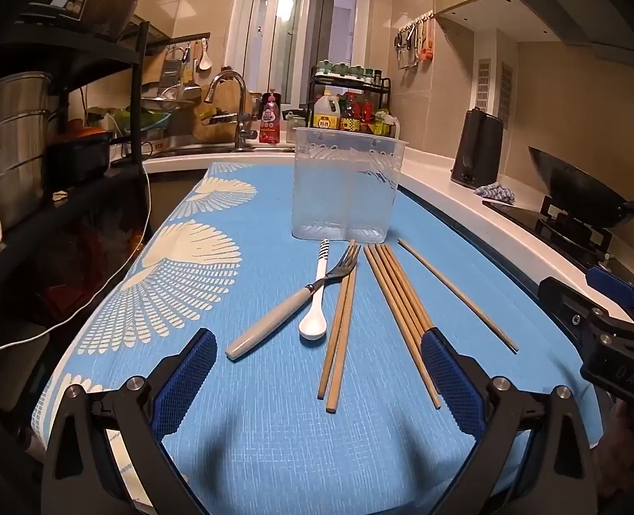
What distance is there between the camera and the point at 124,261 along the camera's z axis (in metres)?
0.708

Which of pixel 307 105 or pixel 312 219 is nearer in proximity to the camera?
pixel 312 219

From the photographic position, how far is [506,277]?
1.031ft

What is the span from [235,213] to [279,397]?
343mm

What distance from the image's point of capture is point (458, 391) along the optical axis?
0.239ft

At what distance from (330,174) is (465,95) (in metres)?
0.967

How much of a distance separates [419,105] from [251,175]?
0.775 metres

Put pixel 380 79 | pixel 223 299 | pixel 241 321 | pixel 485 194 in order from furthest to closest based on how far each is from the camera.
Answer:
1. pixel 380 79
2. pixel 485 194
3. pixel 223 299
4. pixel 241 321

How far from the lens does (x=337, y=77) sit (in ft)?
3.301

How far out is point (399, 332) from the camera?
214mm

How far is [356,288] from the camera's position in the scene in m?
0.267

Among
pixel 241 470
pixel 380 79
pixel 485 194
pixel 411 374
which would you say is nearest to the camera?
pixel 241 470

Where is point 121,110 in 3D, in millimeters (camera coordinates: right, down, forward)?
(-914, -683, 782)

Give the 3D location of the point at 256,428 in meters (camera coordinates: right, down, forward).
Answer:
(-0.037, 0.104, 0.129)

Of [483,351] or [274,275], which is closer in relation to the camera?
[483,351]

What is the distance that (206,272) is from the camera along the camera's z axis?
0.892 ft

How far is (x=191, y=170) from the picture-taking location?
71.2 centimetres

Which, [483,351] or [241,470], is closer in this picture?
[241,470]

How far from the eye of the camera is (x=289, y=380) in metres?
0.165

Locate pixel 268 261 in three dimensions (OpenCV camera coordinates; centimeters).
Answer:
(-5.8, 0.5, 30.4)

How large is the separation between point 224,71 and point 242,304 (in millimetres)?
1068

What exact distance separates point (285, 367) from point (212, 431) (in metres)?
0.073

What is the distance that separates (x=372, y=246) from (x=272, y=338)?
0.217 meters
